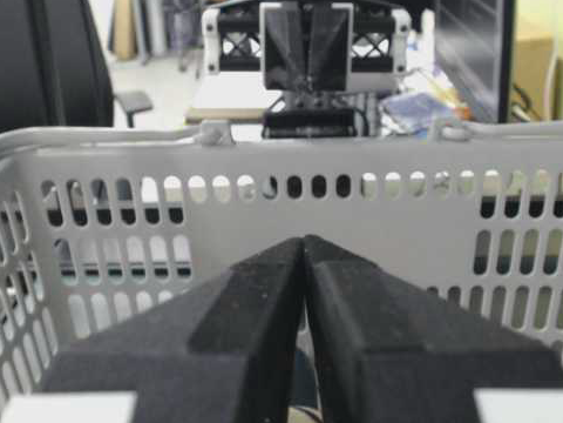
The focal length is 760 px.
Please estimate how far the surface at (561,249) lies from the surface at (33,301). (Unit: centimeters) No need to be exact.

29 centimeters.

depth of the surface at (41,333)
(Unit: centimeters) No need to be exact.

42 centimeters.

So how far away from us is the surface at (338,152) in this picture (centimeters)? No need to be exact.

39 centimeters.

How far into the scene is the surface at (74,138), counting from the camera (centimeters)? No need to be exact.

40 centimeters.

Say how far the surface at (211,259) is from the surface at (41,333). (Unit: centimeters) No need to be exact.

10 centimeters.

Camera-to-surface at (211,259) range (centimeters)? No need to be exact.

42 centimeters.

